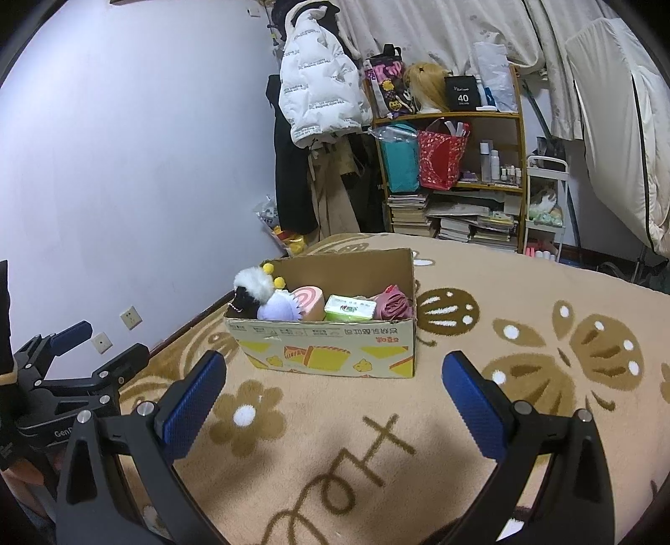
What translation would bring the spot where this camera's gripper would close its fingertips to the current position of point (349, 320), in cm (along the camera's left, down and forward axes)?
(-1.4, 0.8, 13.5)

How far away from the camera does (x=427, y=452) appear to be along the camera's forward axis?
217 mm

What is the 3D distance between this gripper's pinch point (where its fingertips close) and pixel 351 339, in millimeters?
152

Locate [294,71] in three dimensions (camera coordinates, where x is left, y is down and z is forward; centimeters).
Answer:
(16.3, -84.1, 79.2)

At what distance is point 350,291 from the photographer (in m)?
0.420

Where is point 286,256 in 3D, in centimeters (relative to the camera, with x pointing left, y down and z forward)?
(29.8, -13.4, 156.9)

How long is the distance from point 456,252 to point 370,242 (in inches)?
8.89

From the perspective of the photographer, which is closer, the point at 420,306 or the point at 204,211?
the point at 420,306

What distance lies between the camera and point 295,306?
33.6cm

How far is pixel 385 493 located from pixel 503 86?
124.4cm

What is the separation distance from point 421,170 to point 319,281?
85.3 cm

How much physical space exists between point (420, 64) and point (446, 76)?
0.130 m

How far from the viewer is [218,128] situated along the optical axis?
1059mm

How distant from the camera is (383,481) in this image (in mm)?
201

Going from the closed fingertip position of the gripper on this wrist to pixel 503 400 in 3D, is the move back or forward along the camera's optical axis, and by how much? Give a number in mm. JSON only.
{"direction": "back", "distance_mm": 63}

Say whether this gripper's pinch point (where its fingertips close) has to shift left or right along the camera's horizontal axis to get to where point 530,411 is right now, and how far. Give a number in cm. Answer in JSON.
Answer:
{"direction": "right", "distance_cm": 6.4}

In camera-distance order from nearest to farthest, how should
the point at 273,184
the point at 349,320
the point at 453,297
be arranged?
the point at 349,320 → the point at 453,297 → the point at 273,184

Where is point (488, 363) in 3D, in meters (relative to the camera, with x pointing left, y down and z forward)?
(-0.204, 0.113, 0.286)

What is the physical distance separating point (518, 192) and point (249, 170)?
4.370 feet

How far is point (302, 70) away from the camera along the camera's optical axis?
0.791 m

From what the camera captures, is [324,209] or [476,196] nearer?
[476,196]

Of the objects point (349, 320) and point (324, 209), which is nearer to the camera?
point (349, 320)

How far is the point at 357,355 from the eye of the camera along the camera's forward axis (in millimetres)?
294

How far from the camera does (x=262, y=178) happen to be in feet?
4.331

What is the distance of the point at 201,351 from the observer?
0.439m

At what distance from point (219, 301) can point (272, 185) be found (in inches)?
27.70

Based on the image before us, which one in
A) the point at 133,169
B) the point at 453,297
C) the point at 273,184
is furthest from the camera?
the point at 273,184
